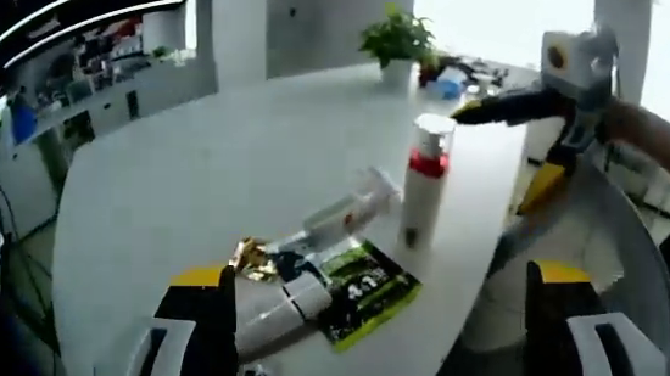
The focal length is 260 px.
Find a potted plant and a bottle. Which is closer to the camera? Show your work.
Potted plant: pixel (398, 39), depth ≈ 100.8 cm
Bottle: pixel (428, 160), depth ≈ 24.4 cm
Depths: 24.4 < 100.8
Answer: bottle
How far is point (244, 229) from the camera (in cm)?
31.7
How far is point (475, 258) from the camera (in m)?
0.289
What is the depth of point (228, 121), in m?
0.679
